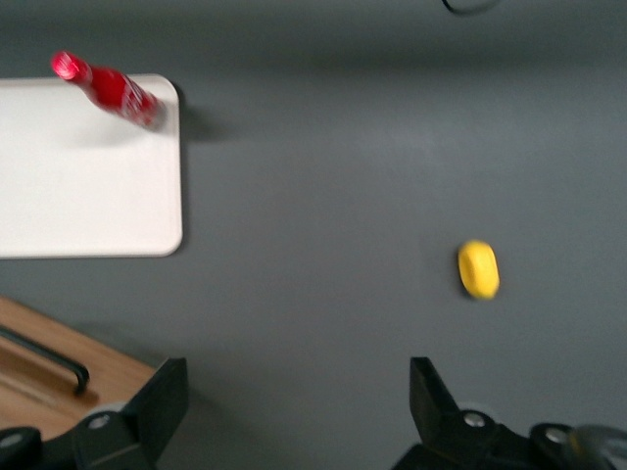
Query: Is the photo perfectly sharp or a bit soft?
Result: The photo is a bit soft, with slightly blurred edges.
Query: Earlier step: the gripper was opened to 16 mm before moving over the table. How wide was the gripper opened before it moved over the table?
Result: It was opened to 16 mm.
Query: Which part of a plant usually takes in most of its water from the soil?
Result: The roots usually take in most of a plant's water.
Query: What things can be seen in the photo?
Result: A red bottle, a white tray, a small yellow object, a wooden piece with a black handle, and black gripper fingers.
Query: Work out how far the coke bottle at (111,88) is from the cream tray at (79,187). Use a full sentence.
Result: In the real scene, the coke bottle at (111,88) and the cream tray at (79,187) are separated by 20.1 cm, point to point.
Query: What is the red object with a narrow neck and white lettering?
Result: It is a small red cola bottle.
